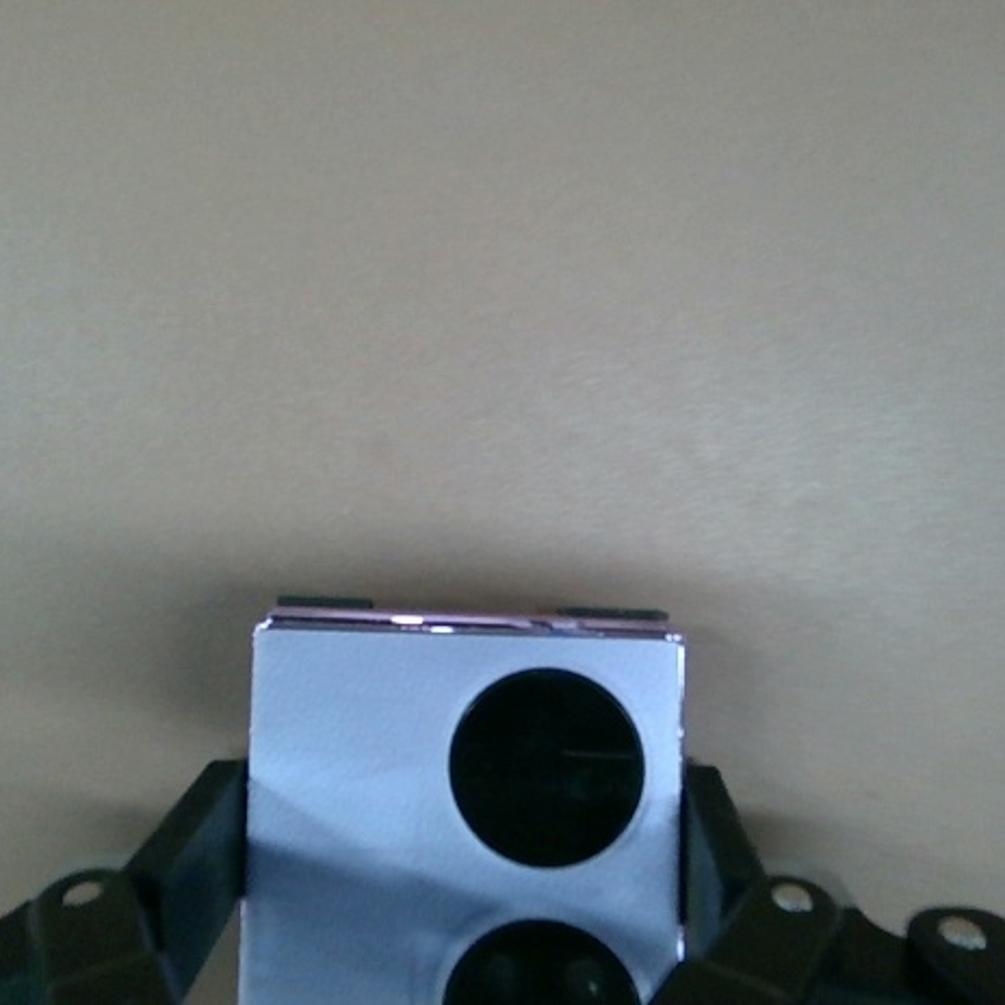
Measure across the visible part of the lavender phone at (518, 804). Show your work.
Real size ≈ 7.3 cm
Edges: (249, 803), (677, 806)
Apparent size = sqrt((677 - 249)^2 + (806 - 803)^2) = 428 px
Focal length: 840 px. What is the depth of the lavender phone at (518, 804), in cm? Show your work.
Depth = focal length * real size / apparent size = 840 * 7.3 / 428 = 14.3 cm
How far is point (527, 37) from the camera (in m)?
0.17
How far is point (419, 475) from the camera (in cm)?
16.4
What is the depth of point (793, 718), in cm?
15.6
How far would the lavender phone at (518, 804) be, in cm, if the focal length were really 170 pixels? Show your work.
Depth = focal length * real size / apparent size = 170 * 7.3 / 428 = 2.9 cm
